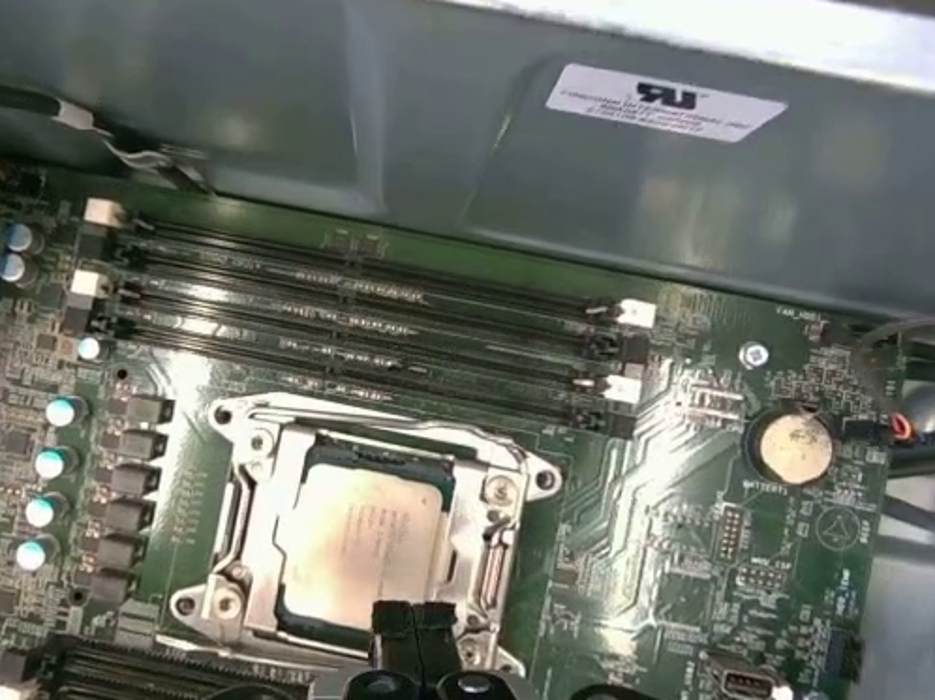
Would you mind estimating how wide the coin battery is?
0.9 in.

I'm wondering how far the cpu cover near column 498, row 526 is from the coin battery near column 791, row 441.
3.3 in.

